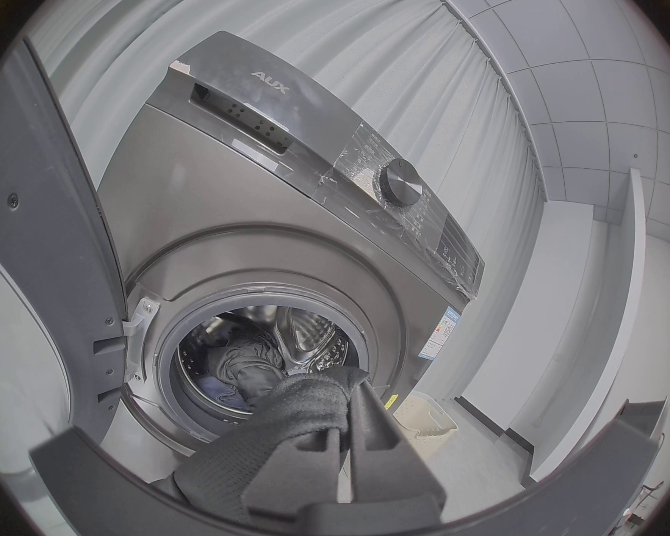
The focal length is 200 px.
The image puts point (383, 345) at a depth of 30 cm.
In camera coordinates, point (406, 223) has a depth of 24 cm.
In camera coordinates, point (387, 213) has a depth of 22 cm.
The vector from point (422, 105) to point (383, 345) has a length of 111 cm.
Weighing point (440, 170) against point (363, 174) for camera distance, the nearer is point (363, 174).
